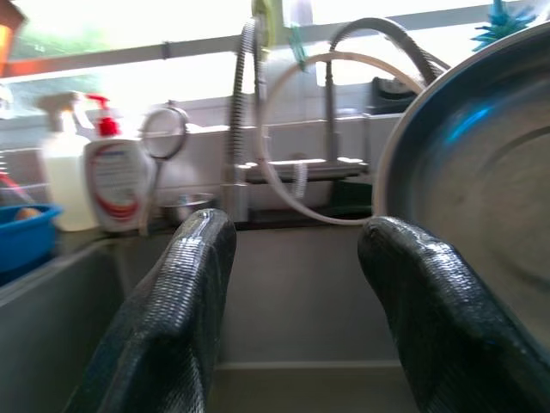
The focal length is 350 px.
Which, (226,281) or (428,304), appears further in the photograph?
(226,281)

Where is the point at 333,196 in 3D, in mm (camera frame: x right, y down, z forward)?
(81, -11, 497)

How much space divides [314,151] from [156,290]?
1.463 feet

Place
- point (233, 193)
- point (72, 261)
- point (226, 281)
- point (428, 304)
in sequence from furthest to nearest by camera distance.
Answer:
point (72, 261) > point (233, 193) > point (226, 281) > point (428, 304)

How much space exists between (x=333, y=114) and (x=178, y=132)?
8.97 inches

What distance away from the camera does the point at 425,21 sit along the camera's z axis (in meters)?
0.477

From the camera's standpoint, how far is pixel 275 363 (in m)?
0.523

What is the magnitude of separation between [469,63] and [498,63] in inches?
0.61

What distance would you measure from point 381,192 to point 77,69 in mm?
542

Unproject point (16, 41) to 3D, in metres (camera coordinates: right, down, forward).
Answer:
(-0.437, -0.272, 0.575)

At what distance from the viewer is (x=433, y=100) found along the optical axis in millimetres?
201

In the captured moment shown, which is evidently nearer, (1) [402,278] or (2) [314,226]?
(1) [402,278]

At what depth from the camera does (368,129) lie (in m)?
0.466

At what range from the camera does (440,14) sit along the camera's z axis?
1.554ft

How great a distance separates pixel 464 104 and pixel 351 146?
27.0 cm

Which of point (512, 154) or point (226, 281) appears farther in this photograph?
point (512, 154)

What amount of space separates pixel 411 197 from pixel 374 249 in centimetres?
12.7

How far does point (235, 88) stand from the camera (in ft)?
1.018

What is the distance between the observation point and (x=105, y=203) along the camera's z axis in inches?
19.21

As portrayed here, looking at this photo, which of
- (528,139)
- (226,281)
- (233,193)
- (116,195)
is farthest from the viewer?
(116,195)

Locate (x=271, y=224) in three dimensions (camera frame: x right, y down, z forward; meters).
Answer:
(-0.008, 0.027, 0.473)

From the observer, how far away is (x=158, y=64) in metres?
0.525

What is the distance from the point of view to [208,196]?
1.692ft
